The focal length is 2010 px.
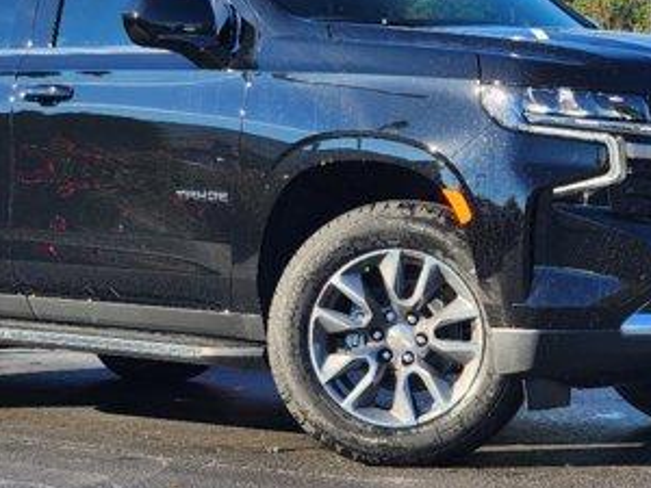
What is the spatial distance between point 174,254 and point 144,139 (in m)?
0.42

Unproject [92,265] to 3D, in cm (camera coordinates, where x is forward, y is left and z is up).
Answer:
(721, 84, -8)

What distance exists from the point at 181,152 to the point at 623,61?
62.9 inches

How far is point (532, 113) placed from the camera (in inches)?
241

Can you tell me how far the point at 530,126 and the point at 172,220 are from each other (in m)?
1.44

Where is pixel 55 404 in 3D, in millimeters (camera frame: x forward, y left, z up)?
(8400, 1132, -673)

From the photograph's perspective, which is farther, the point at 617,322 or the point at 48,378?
the point at 48,378

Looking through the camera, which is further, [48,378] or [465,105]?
[48,378]

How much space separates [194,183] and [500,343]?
51.0 inches

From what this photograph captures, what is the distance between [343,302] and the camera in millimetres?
6585

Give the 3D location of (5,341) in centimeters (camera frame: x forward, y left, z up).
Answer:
(766, 122, -37)

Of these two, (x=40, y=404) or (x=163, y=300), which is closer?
(x=163, y=300)

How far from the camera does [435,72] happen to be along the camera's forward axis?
6.31 metres

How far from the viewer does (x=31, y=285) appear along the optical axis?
745 centimetres

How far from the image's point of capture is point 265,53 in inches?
265

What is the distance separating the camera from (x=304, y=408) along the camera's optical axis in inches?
258

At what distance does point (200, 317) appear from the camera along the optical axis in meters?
6.94

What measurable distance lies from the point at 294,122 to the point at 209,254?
0.60m

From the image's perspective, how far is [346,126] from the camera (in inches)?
254

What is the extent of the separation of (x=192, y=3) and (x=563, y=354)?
1.76m

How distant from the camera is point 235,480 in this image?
636cm
